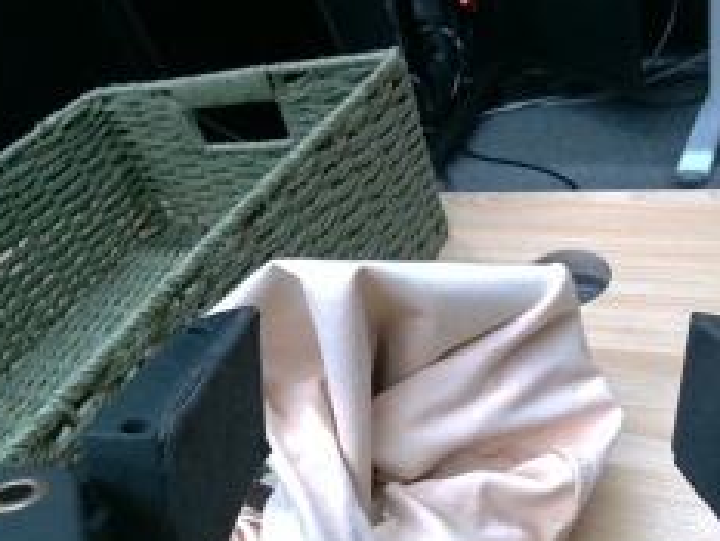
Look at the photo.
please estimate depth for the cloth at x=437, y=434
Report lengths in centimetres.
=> 22.0 centimetres
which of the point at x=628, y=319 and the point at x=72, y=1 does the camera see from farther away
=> the point at x=72, y=1
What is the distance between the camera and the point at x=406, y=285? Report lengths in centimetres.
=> 20.2 centimetres
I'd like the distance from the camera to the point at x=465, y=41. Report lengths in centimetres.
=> 189.3 centimetres
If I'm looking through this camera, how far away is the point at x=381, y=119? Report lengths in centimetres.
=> 34.7 centimetres
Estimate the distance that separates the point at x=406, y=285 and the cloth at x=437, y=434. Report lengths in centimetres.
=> 5.5 centimetres
